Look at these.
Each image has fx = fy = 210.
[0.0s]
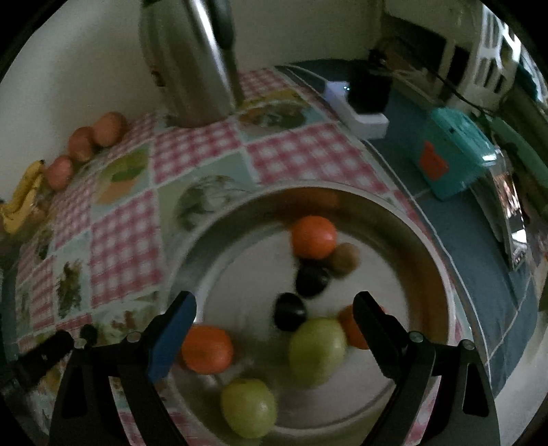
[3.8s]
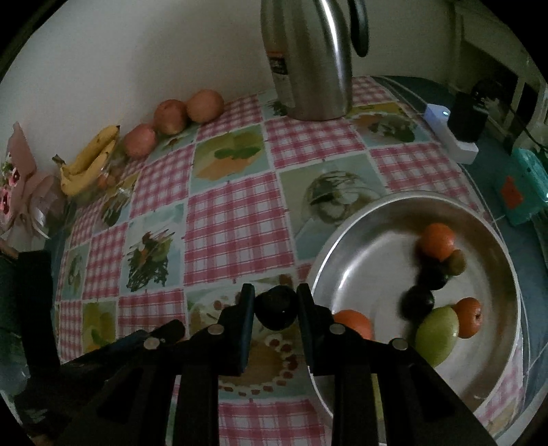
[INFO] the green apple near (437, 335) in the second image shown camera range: 4 in
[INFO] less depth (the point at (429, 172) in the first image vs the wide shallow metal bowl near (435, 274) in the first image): The wide shallow metal bowl near (435, 274) in the first image
